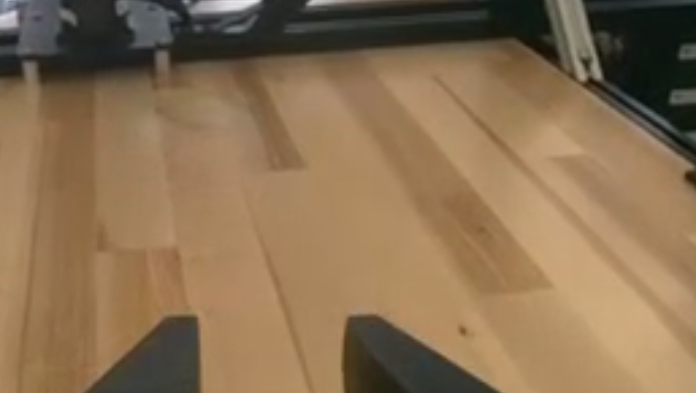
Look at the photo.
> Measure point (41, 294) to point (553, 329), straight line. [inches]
9.6
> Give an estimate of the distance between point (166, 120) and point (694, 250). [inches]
13.5
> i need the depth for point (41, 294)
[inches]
16.5
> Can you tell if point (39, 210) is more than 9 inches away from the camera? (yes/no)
yes
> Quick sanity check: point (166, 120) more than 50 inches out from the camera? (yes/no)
no
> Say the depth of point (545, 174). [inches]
21.9
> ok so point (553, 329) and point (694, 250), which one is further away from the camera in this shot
point (694, 250)
